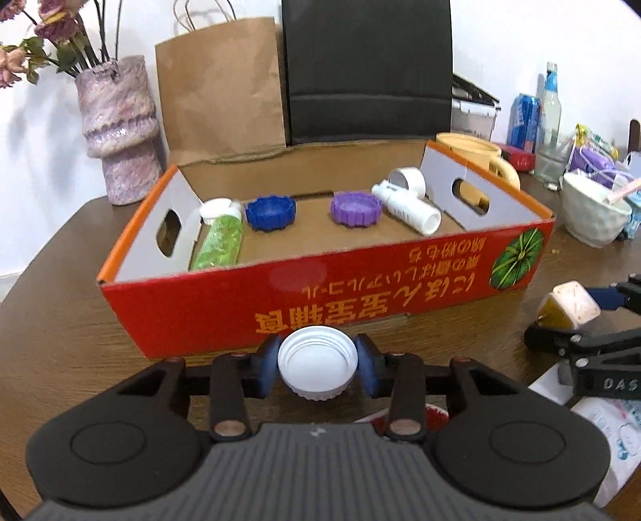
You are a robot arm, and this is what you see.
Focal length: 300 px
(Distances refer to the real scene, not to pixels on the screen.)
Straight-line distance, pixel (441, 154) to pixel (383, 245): 24.7 cm.
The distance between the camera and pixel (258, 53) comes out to 35.6 cm.
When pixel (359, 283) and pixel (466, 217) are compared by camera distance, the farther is pixel (466, 217).
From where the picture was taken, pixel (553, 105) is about 44.9 cm away.
